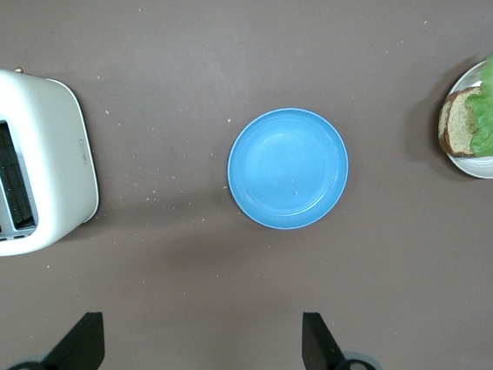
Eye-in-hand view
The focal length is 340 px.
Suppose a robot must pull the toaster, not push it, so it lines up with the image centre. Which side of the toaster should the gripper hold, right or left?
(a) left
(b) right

b

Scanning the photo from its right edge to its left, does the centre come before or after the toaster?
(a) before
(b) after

a

